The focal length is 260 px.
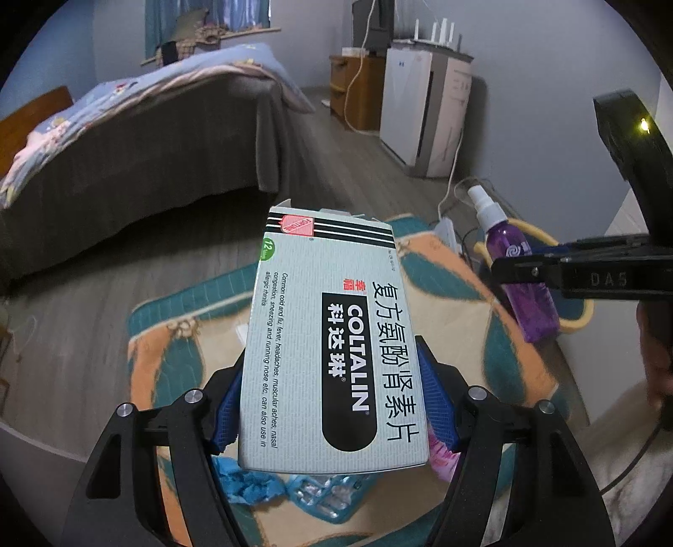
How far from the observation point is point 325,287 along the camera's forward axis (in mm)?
112

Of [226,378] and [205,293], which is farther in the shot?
[205,293]

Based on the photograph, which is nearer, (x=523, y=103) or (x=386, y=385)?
(x=386, y=385)

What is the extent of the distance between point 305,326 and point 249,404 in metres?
0.037

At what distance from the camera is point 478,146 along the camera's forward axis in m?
0.885

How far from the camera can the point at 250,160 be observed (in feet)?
1.997

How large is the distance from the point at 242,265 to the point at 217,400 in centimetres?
65.2

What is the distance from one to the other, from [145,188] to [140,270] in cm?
26.1

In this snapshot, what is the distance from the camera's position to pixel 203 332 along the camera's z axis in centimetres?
29.2

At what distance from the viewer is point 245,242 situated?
0.740 meters

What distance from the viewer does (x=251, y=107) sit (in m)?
0.509

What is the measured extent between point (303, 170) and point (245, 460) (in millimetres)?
857

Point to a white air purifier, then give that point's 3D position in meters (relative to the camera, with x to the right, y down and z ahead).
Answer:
(425, 110), at (0.338, -0.645, 0.805)

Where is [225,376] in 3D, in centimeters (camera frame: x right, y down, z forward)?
(-4.2, 3.6, 8.4)

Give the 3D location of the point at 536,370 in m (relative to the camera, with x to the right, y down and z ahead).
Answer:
(0.264, 0.123, 0.252)

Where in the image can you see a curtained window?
(242, 12)

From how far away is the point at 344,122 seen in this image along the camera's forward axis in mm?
1454

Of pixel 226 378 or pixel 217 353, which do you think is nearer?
pixel 226 378

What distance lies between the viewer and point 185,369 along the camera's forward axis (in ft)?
0.856
